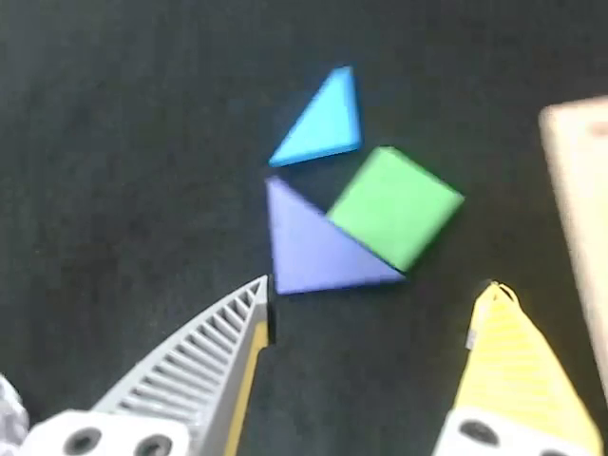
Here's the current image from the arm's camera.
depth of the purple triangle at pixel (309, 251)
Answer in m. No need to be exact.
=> Roughly 0.16 metres from the viewpoint.
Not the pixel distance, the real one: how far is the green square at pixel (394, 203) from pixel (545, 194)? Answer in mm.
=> About 55 millimetres apart.
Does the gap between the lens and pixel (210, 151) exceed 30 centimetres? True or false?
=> False
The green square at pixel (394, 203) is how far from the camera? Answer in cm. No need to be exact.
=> The depth is 16 centimetres.
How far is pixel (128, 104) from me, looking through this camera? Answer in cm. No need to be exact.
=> Its depth is about 21 centimetres.
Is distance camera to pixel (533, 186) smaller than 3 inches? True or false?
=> False
